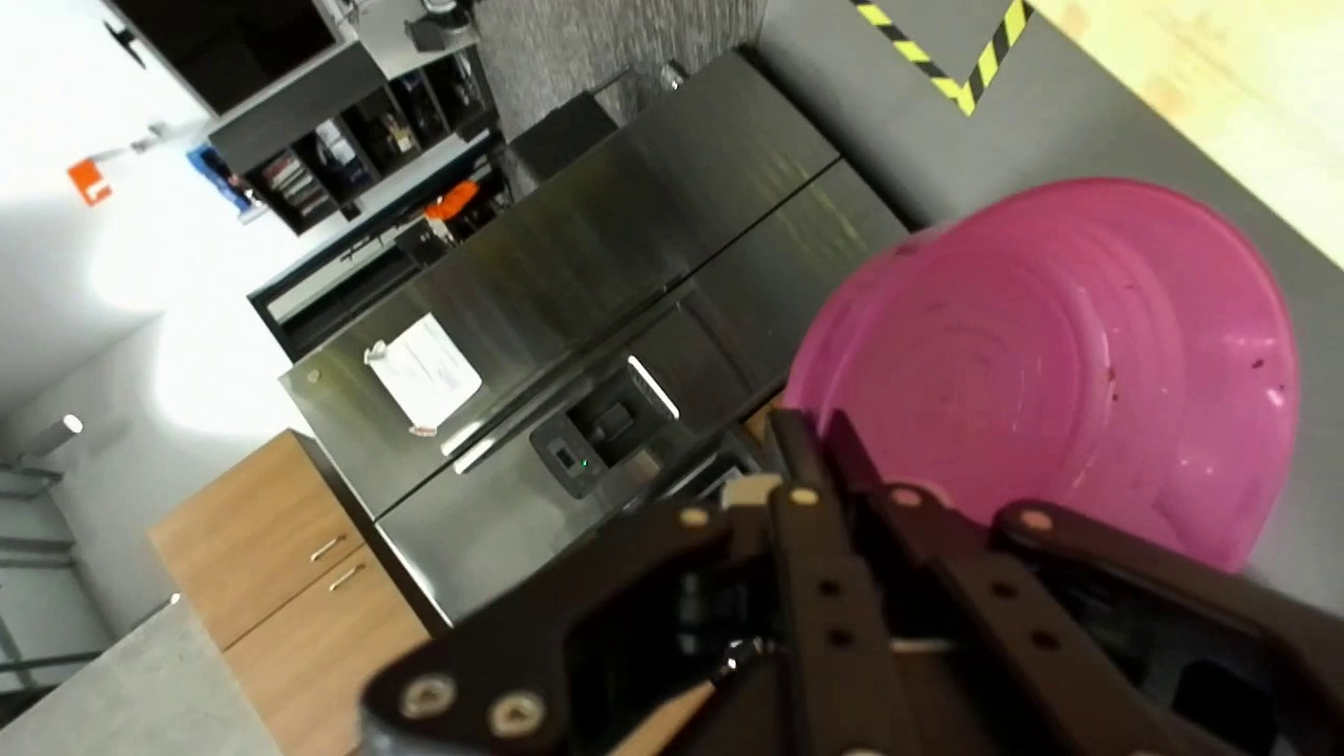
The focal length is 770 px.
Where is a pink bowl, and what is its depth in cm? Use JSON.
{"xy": [1007, 357], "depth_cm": 19.8}
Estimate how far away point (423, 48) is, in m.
5.05
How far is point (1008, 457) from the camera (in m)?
0.21
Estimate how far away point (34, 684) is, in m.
4.03
